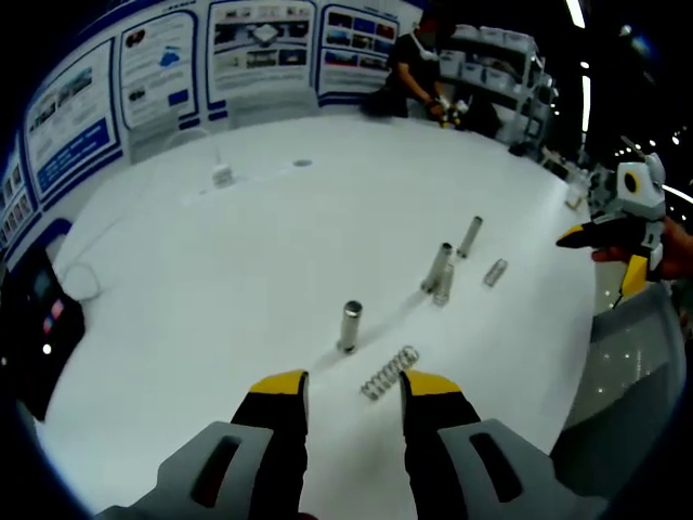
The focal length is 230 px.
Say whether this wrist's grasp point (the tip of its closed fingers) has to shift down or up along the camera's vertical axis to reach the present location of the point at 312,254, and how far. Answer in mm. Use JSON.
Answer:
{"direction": "up", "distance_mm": 71}

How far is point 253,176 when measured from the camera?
0.394m

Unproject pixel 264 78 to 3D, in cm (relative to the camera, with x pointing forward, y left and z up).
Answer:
(138.1, 73.0, 159.9)

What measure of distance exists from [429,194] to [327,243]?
0.767ft

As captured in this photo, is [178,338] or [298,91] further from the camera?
[298,91]

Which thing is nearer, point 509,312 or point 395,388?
point 395,388

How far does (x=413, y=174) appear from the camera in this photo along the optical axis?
1.471ft

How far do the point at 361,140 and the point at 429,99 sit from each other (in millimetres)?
876

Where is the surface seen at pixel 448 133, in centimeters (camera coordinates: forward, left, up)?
(97.2, -51.1, 68.2)

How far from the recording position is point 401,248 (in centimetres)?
27.2

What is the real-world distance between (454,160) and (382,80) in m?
2.252

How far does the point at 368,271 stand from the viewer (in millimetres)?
242

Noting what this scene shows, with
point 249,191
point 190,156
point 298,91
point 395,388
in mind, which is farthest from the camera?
point 298,91

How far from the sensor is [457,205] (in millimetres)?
374

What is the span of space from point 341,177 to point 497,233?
29.5 centimetres

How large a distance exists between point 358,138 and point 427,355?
0.657 m

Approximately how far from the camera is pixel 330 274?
23.4cm

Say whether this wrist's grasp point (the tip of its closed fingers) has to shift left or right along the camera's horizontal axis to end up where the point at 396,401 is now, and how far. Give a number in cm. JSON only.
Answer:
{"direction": "right", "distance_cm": 3.2}

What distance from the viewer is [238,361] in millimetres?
159

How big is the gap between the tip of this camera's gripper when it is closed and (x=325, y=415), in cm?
5.8

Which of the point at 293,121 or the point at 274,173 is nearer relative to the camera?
the point at 274,173

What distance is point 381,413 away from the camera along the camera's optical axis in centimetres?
14.2

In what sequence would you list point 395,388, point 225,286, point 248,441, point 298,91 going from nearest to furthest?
point 248,441
point 395,388
point 225,286
point 298,91

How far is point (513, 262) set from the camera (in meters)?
0.276

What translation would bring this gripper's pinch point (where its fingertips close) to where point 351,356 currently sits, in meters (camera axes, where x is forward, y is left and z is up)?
(0.058, 0.003, -0.015)

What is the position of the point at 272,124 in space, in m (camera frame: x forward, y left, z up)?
(0.792, 0.326, 0.592)

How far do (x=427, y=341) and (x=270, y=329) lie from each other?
13.7 centimetres
